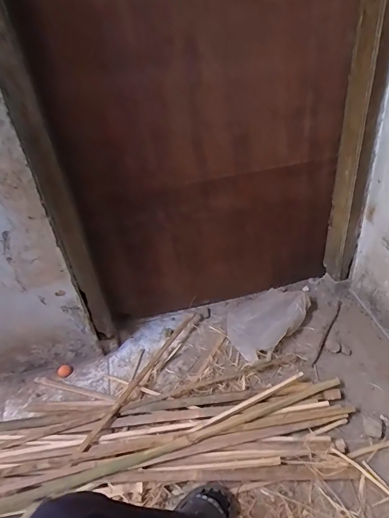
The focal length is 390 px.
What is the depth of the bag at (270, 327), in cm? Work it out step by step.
Edge pixels: (229, 340), (311, 302)
Real span ≈ 31.0 cm
Span in pixels = √((311 - 229)² + (340 - 302)²) = 90 px
Depth = focal length · real span / span in pixels = 390 · 31.0 / 90 = 134.3 cm
